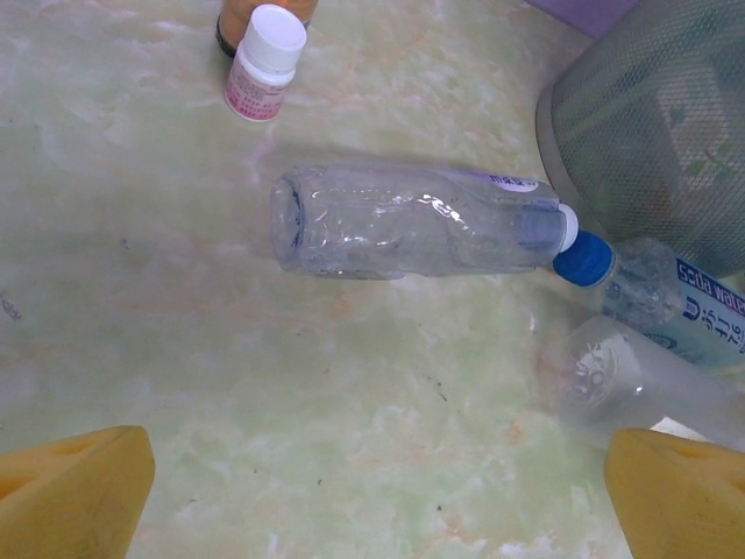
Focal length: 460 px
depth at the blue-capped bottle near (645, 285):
275 mm
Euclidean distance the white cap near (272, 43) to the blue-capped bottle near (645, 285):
247 mm
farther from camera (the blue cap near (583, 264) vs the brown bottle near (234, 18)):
the blue cap
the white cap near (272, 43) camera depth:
198 mm
